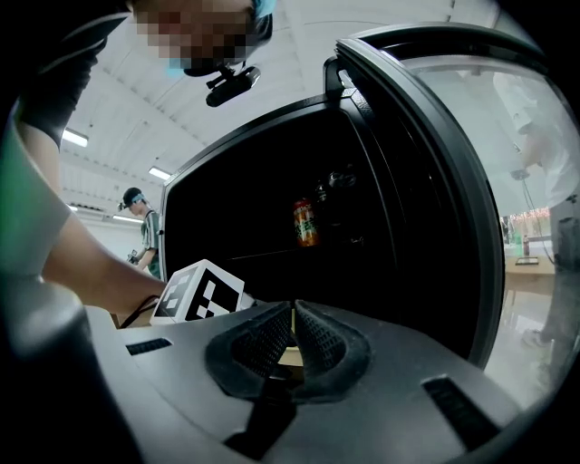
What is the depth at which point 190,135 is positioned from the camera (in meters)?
1.796

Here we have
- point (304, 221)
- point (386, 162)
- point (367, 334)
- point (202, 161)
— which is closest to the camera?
point (367, 334)

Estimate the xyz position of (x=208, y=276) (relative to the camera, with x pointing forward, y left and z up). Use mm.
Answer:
(108, 75, -42)

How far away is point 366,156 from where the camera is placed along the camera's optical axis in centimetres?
11.2

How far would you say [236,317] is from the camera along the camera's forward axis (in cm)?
6.9

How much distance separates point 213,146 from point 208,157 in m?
0.021

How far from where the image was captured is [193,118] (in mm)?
1518

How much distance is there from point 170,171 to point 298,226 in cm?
384.4

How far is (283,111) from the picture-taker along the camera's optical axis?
149 mm

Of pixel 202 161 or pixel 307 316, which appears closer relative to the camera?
pixel 307 316

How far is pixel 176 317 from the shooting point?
0.072m

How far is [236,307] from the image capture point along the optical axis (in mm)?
121

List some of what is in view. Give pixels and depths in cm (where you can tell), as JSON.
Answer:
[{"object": "orange drink can", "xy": [305, 222], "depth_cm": 30.3}, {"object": "glass door", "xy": [454, 182]}]

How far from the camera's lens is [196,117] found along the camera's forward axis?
1525 millimetres

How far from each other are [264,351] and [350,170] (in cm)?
19.4

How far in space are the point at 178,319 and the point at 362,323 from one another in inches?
4.85

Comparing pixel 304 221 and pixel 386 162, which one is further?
pixel 304 221

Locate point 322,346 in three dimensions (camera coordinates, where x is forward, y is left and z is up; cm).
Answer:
(6.9, -1.9, -7.2)
